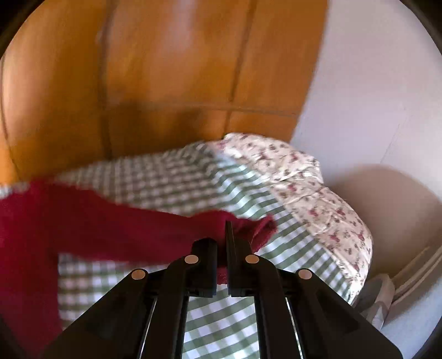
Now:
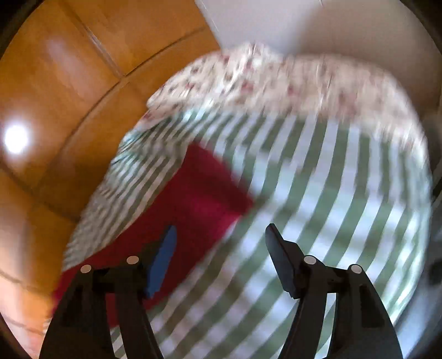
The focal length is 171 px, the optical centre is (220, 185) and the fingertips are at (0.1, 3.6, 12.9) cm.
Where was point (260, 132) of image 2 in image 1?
[285, 223]
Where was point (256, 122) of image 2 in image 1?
[286, 215]
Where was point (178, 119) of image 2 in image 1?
[242, 172]
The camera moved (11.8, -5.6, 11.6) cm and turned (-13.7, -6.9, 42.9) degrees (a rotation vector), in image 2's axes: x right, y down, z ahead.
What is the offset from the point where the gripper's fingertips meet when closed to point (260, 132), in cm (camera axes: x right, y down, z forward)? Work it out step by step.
In image 1: (285, 223)
Lens distortion: too large to triangulate
Depth ≈ 22.4 cm
Right of the camera ≈ 5.5 cm
Down from the camera ≈ -7.4 cm
Offset = (right, down, depth) - fingertips = (5.5, -7.4, 22.4) - (0.1, 3.6, 12.9) = (5.4, -11.0, 9.5) cm
Between the fingers? no
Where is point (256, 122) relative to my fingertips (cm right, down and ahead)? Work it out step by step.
In image 1: (286, 215)
Lens distortion: too large to triangulate
Depth ≈ 23.8 cm
Right of the camera ≈ 5.2 cm
Down from the camera ≈ -9.4 cm
Offset = (right, down, depth) - fingertips = (5.2, -9.4, 23.8) - (0.1, 3.6, 12.9) = (5.1, -13.0, 10.9) cm
Between the fingers? no
